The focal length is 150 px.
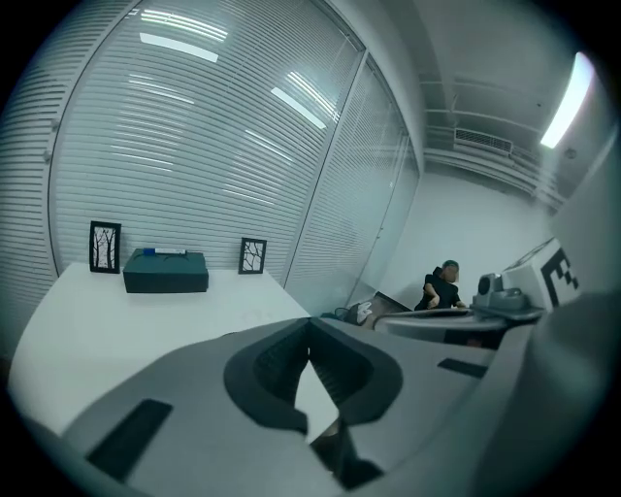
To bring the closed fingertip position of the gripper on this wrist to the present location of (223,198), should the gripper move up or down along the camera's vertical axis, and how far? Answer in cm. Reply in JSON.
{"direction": "up", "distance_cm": 24.2}

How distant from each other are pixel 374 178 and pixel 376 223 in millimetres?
500

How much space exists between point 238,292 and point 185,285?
16.8cm

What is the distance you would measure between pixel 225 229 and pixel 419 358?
2.050 ft

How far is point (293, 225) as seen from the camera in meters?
0.75

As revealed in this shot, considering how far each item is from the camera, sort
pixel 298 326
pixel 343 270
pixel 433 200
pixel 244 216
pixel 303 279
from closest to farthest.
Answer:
pixel 298 326 → pixel 244 216 → pixel 303 279 → pixel 343 270 → pixel 433 200

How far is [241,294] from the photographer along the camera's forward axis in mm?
455

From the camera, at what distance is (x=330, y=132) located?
2.135 feet

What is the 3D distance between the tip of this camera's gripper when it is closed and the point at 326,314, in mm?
1297

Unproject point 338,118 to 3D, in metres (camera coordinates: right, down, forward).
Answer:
(0.150, -0.721, 0.641)

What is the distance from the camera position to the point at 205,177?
40.7 cm

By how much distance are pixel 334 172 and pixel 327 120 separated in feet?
0.94

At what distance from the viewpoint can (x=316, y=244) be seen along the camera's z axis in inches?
36.17

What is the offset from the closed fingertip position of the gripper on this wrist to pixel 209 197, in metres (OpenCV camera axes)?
(-0.369, -0.238, 0.333)

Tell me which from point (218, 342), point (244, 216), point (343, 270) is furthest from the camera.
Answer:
point (343, 270)

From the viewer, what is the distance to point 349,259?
130.0cm

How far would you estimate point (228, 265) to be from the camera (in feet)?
1.90

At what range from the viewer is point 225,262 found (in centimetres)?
56.7

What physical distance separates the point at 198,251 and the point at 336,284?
1106 millimetres

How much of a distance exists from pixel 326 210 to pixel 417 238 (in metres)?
2.20

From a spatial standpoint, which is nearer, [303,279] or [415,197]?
[303,279]

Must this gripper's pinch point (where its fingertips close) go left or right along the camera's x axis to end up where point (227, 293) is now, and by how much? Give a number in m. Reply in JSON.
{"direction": "left", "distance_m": 0.280}

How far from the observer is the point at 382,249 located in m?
1.86

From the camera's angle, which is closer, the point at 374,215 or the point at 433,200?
the point at 374,215

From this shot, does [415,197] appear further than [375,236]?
Yes

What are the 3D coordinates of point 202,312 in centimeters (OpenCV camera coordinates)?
(-28.9, 16.7, 31.9)

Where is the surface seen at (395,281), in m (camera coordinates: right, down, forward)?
(1.533, 0.575, 2.411)
